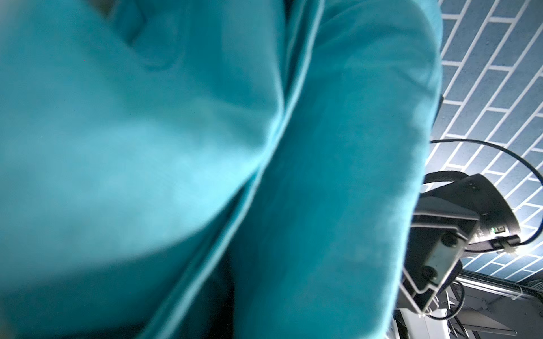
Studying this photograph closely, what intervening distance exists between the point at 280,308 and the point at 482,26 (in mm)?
574

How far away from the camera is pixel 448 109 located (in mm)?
426

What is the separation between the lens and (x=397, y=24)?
6.0 centimetres

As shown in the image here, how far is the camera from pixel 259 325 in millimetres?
63

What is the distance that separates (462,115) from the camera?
42.7 centimetres

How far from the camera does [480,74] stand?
387mm

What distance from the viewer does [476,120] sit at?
0.427 metres

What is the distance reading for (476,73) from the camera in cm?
38.6

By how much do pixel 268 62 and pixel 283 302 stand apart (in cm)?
7.1

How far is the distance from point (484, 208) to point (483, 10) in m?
0.401

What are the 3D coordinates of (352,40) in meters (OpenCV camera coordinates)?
(0.028, -0.041, 0.061)

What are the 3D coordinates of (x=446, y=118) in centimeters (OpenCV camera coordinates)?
(41.4, -12.6, 43.6)

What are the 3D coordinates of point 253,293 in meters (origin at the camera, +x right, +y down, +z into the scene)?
(-0.005, 0.041, 0.071)

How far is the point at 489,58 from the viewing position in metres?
0.372

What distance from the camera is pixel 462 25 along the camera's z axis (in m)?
0.355
